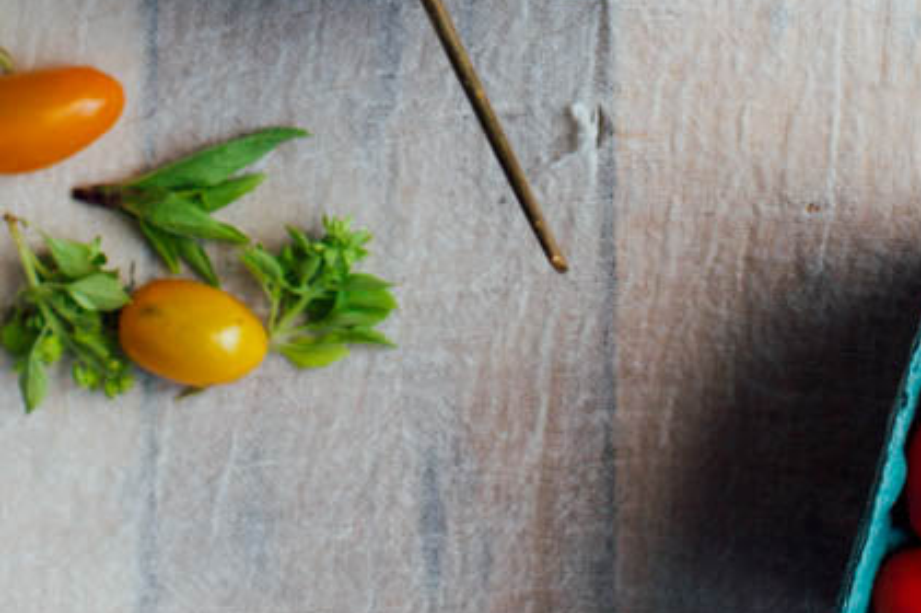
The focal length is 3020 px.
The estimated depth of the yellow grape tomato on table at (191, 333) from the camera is 0.685 m.
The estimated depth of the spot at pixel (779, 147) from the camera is 0.705 m.
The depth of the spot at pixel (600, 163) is 0.706 m.
